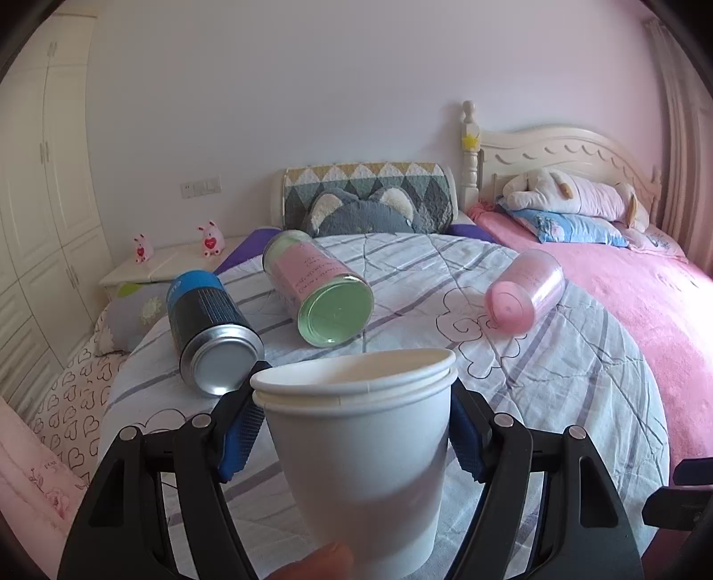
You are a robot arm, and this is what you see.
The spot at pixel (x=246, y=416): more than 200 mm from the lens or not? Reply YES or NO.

NO

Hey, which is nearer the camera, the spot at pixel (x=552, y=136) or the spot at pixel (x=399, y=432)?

the spot at pixel (x=399, y=432)

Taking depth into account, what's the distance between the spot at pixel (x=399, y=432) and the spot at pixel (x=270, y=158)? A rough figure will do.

1320 mm

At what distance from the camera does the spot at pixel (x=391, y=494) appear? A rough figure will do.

70 mm

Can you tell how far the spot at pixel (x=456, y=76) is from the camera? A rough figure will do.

893 mm

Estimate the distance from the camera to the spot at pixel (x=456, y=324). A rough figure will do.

243 mm

